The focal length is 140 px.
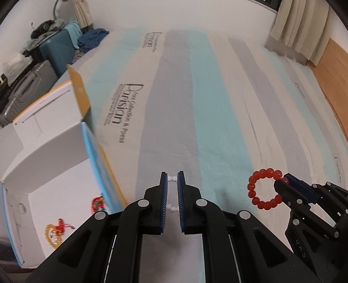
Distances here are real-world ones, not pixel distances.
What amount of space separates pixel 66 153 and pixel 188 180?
0.294 meters

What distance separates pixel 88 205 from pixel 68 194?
2.74 inches

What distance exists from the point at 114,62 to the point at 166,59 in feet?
0.866

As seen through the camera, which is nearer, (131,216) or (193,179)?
(131,216)

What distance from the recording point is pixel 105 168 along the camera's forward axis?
253 mm

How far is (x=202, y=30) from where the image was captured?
789 millimetres

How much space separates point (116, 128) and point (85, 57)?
2.300ft

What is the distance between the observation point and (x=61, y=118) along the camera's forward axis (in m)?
0.367

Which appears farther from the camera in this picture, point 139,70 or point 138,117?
point 139,70

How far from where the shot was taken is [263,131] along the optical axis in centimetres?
39.5

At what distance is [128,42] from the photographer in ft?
2.251

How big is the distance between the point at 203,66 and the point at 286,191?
61.1cm

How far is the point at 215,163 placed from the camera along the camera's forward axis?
33.0cm

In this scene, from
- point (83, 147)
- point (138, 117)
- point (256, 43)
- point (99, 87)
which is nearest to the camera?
point (83, 147)

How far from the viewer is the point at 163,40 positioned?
0.690 metres

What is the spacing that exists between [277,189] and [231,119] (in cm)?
31.3

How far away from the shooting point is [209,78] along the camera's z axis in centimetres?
53.0

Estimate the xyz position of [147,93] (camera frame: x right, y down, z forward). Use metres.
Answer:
(-0.091, -0.164, 0.455)

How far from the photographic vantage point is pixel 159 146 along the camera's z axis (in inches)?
13.69

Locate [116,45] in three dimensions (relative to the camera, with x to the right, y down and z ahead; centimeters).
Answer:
(-36.2, -61.1, 67.5)

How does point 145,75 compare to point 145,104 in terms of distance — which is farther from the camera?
point 145,75

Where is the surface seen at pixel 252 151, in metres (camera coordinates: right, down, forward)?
(0.224, 0.027, 0.353)

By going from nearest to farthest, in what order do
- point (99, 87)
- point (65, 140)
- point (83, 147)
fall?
point (65, 140) → point (83, 147) → point (99, 87)
